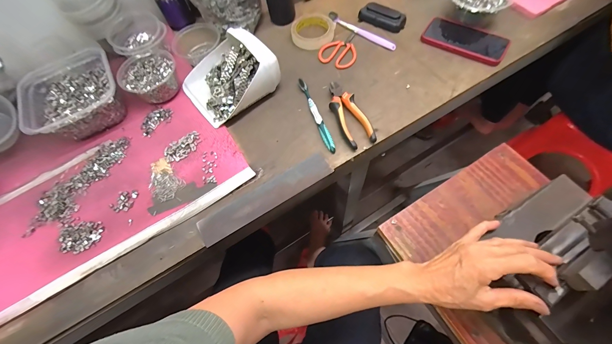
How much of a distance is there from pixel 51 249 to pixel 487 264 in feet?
2.112

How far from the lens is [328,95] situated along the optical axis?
0.540 meters

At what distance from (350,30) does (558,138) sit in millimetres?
731

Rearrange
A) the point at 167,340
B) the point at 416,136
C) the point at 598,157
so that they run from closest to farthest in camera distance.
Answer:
1. the point at 167,340
2. the point at 598,157
3. the point at 416,136

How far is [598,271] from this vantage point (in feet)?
0.837

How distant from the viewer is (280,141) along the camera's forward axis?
1.659 feet

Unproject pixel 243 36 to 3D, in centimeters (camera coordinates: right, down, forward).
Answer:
(-12.4, -26.9, 52.0)

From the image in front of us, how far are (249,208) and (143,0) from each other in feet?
1.859

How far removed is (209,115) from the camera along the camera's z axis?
0.525 metres

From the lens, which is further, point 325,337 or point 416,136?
point 416,136

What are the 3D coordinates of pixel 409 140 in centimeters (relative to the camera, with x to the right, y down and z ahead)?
(50.8, -15.6, 128.8)

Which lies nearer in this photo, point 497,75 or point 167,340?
point 167,340

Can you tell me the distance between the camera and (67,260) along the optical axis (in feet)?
1.412

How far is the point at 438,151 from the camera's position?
1123 millimetres

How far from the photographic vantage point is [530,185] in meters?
0.456

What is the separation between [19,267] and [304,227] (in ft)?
2.429

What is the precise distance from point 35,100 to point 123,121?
7.37 inches

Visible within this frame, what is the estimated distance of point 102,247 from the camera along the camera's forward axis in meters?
0.433

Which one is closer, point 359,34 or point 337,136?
point 337,136

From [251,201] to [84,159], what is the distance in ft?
1.151

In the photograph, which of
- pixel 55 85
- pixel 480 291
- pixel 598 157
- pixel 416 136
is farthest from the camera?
pixel 416 136

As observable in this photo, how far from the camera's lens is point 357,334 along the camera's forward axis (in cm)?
48.3

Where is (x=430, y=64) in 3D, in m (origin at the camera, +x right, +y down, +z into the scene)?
(0.261, -0.225, 0.550)
